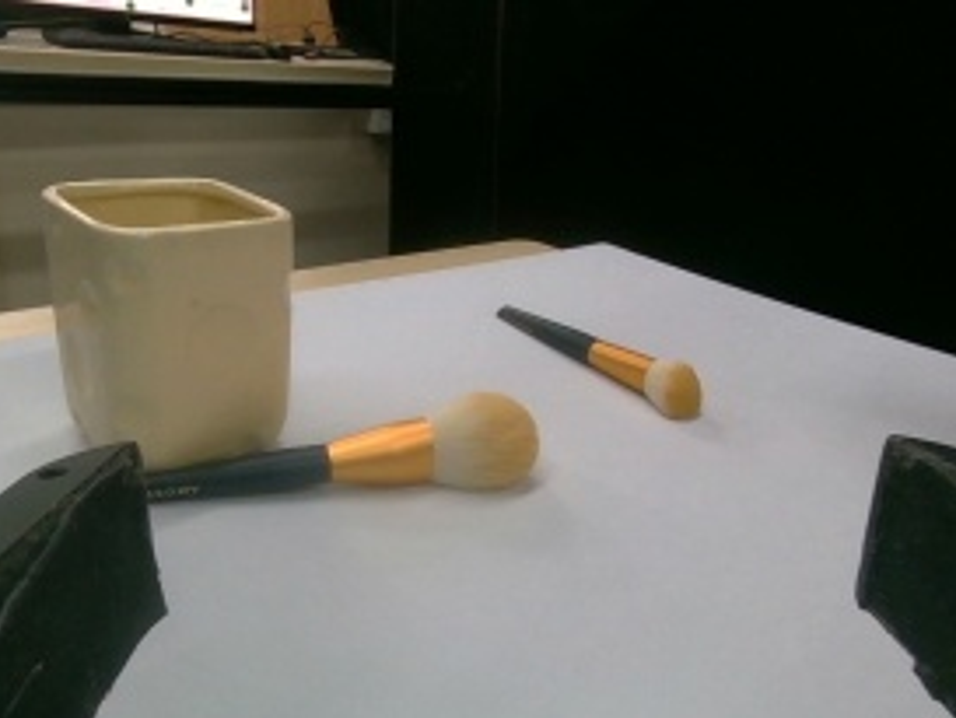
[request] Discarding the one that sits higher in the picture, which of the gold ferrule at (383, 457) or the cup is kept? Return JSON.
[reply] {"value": "the gold ferrule"}
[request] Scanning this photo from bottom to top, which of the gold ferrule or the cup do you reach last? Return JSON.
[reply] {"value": "the cup"}
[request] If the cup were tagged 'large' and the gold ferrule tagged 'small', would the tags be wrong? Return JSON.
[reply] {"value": "no"}
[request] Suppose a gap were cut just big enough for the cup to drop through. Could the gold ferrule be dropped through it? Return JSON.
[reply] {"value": "yes"}
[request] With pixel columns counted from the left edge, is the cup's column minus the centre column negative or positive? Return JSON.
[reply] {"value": "negative"}
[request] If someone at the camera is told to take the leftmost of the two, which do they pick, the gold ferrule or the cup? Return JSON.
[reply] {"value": "the cup"}
